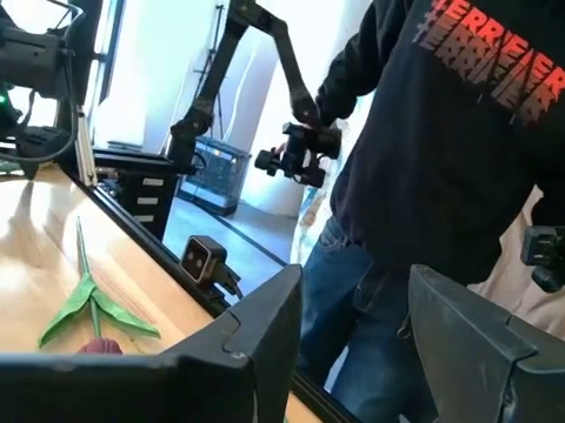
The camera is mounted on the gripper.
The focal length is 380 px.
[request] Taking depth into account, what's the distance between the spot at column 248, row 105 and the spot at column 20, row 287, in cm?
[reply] 296.6 cm
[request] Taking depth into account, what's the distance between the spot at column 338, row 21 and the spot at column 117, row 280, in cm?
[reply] 250.7 cm
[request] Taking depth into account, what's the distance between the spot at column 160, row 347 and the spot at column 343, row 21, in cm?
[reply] 259.1 cm
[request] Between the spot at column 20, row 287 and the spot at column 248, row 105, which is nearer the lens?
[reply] The spot at column 20, row 287
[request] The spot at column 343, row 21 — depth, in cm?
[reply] 249.2 cm
